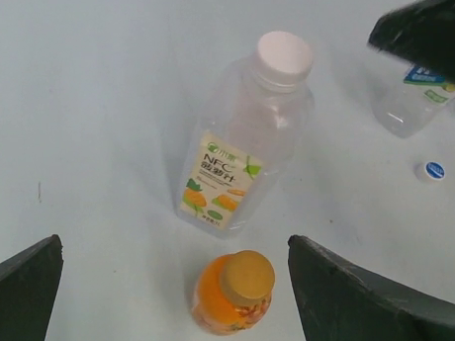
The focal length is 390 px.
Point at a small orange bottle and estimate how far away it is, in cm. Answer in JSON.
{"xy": [233, 288], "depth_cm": 28.8}
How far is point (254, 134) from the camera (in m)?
0.280
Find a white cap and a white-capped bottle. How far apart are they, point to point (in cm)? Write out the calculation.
White cap: at (282, 59), depth ≈ 24.7 cm
White-capped bottle: at (251, 120), depth ≈ 27.4 cm
Difference in the image plane ≈ 3.7 cm
Depth difference = 27.4 - 24.7 = 2.7 cm
Straight-line distance = √(difference in the image plane² + depth difference²) = √(3.7² + 2.7²) = 4.6 cm
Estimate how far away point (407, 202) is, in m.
0.482
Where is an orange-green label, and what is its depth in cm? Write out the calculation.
Location: (223, 174)
Edge pixels: (193, 169), (243, 197)
Apparent span = √((243 - 193)² + (197 - 169)²) = 57 px
Physical span ≈ 4.9 cm
Distance from the camera = focal length · physical span / apparent span = 390 · 4.9 / 57 = 33.5 cm
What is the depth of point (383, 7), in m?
0.656
